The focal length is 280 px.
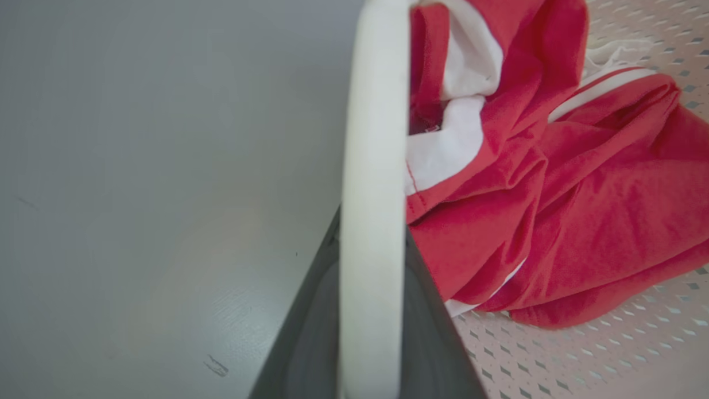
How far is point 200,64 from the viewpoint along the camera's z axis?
0.173m

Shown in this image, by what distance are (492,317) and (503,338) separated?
0.017 metres

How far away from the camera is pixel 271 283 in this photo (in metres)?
0.210

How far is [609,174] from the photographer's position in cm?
16.3

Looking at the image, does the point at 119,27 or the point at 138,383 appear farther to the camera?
the point at 138,383

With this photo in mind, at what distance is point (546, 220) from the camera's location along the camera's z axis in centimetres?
16.8

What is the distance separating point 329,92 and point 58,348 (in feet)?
0.864

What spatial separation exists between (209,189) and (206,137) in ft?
0.115

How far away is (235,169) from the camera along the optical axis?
0.190m

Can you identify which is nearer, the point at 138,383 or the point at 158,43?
the point at 158,43

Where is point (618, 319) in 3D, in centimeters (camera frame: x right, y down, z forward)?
(18.5, 8.5, 18.5)

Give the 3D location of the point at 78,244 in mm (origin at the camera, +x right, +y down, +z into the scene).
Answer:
(-183, 30, 178)

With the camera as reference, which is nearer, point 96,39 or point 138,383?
point 96,39

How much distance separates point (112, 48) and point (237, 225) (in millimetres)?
135

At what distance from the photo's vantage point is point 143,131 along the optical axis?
0.174 meters

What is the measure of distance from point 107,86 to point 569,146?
0.294 meters

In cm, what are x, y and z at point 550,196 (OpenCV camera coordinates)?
(11.7, -0.2, 16.2)

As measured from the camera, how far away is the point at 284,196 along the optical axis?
200 mm

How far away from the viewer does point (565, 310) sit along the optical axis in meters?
0.181

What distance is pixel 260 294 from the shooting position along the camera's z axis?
8.27 inches

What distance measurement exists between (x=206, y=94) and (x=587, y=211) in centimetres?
25.2
